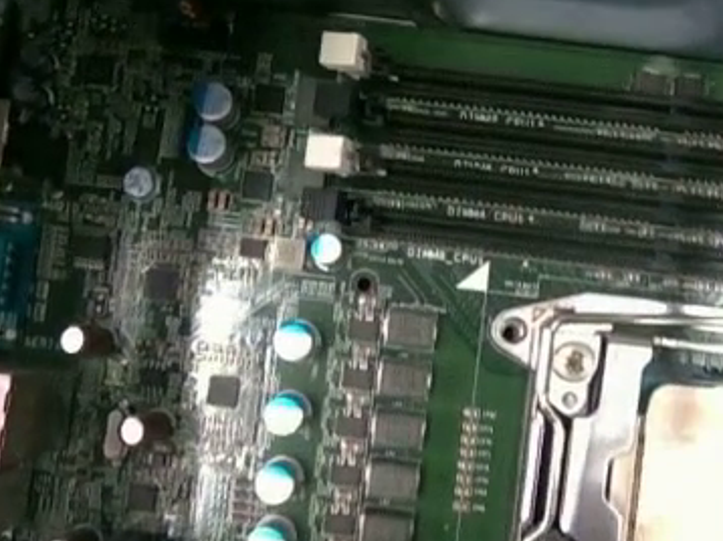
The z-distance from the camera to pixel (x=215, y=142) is 0.169 m.
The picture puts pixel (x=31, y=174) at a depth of 0.166 m.
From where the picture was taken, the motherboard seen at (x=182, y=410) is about 0.173 m away.
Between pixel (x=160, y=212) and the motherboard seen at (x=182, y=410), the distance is 0.043 m.
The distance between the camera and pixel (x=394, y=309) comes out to 0.169 m.
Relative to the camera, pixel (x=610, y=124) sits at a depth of 0.170 m.
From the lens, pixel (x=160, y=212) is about 0.177 m away.
